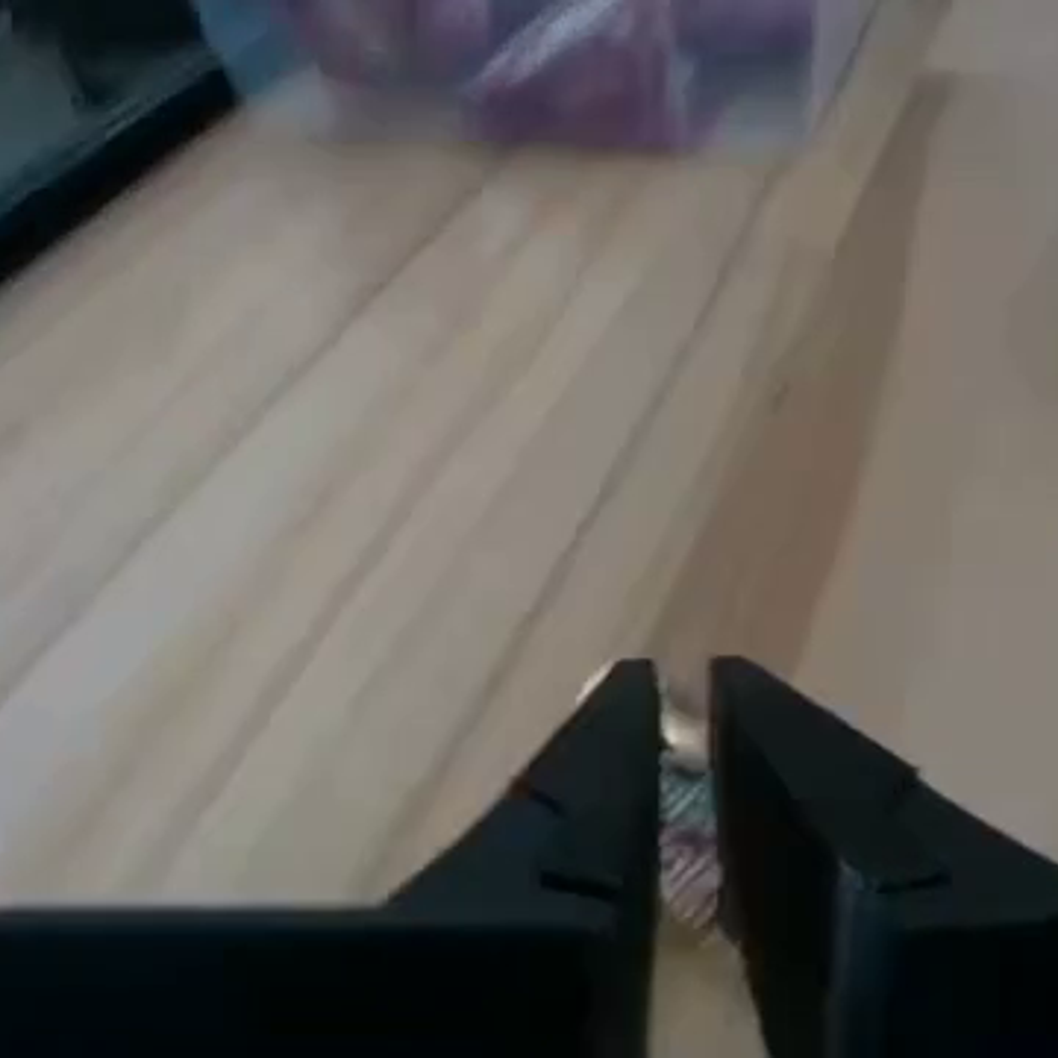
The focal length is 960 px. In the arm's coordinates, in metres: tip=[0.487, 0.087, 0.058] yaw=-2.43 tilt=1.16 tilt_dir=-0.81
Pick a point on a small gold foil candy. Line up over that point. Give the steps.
Small gold foil candy: at (686, 839)
Where the gripper would land: (685, 900)
Gap right in the image ≈ 0.001 m
Gap up in the image ≈ 0.007 m
Image right, in the arm's axes = (cos(yaw), sin(yaw)) = (cos(-2.43), sin(-2.43)) = (-0.757, -0.653)
Image up, in the arm's axes = (-sin(yaw), cos(yaw)) = (0.653, -0.757)
Move = gap right × image right + gap up × image up = 0.001 × (-0.757, -0.653) + 0.007 × (0.653, -0.757) = (0.004, -0.006) m
Goal = tip + move = (0.487, 0.087) + (0.004, -0.006) = (0.491, 0.081) m
Distance to move = √(0.004² + (-0.006)²) = 0.007 m
Lined up already (within 0.02 m)? 0.007 < 0.02, so yes
